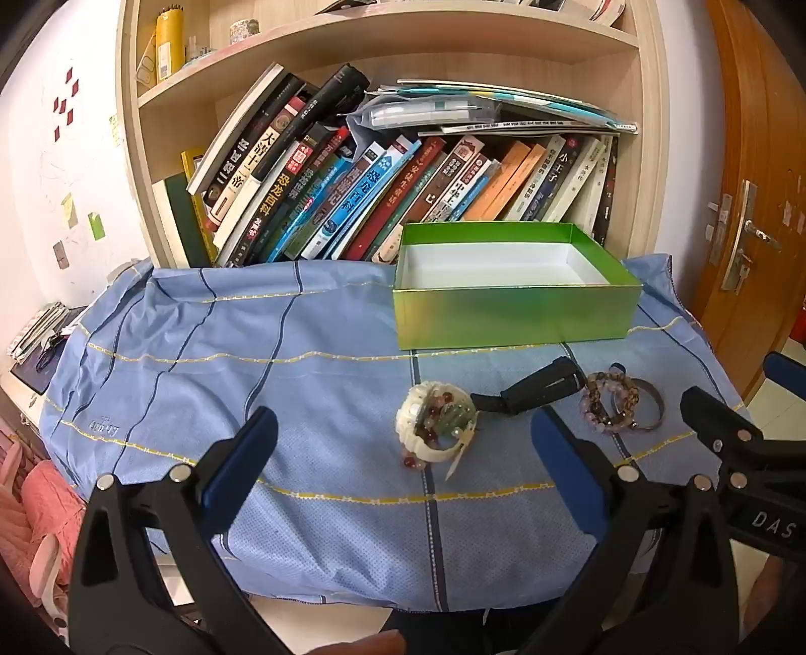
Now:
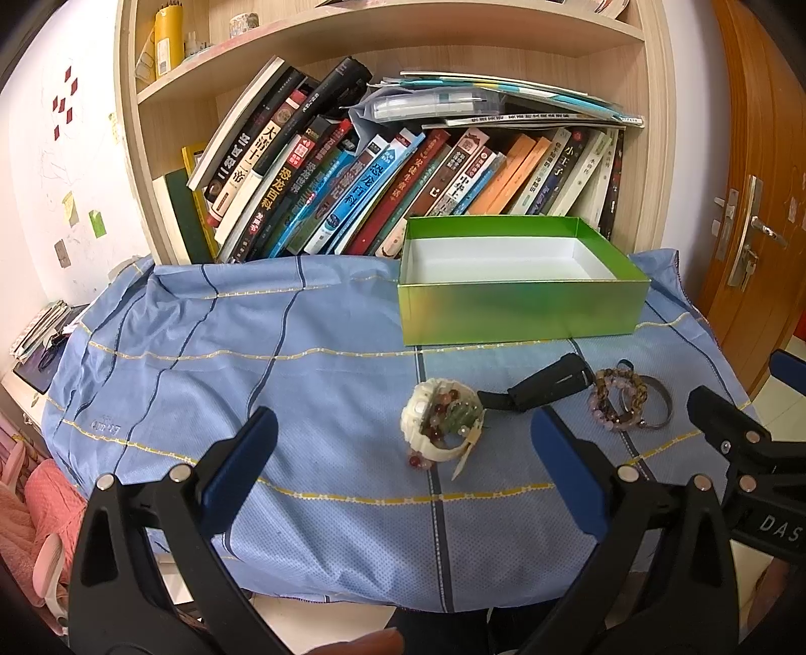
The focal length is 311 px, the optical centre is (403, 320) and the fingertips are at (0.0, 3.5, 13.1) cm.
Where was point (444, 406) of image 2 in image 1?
[437, 409]
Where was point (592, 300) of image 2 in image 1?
[584, 305]
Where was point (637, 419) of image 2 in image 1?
[629, 421]
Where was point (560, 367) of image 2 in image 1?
[552, 370]
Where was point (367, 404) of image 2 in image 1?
[362, 406]
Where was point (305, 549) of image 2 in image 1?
[301, 548]
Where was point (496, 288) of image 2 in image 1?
[490, 293]
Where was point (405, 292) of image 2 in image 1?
[400, 298]
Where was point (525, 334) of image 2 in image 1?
[518, 339]
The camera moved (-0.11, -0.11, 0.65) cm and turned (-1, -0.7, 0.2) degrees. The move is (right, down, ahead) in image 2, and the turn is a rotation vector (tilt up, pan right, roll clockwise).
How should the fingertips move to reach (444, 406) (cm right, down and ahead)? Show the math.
In image 1: (437, 409)
Lens distortion: small
Without the rotation = (437, 409) rotated by (1, 0.7, -0.2) degrees = (441, 403)
Parallax in x = 441 - 444 = -3 px, too small to triangulate
Depth: about 23.0 cm
Right of the camera: about 3.1 cm
Down from the camera: about 6.6 cm
Offset = (right, down, depth) - fingertips = (3.1, 6.6, 23.0) - (0.0, 3.5, 13.1) = (3.1, 3.1, 9.9) cm
Between the fingers? no
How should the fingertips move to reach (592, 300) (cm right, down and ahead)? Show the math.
In image 1: (584, 305)
Lens distortion: too large to triangulate
Depth: about 27.3 cm
Right of the camera: about 19.2 cm
Down from the camera: about -2.0 cm
Offset = (right, down, depth) - fingertips = (19.2, -2.0, 27.3) - (0.0, 3.5, 13.1) = (19.2, -5.5, 14.2) cm
Between the fingers? no
